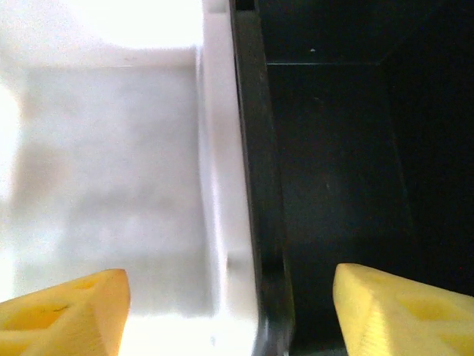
To bring the black bin located at (340, 162) to the horizontal middle of the image, push it to the left.
Horizontal move in the image needed to bring the black bin located at (340, 162) to the white bin located at (106, 178): left.
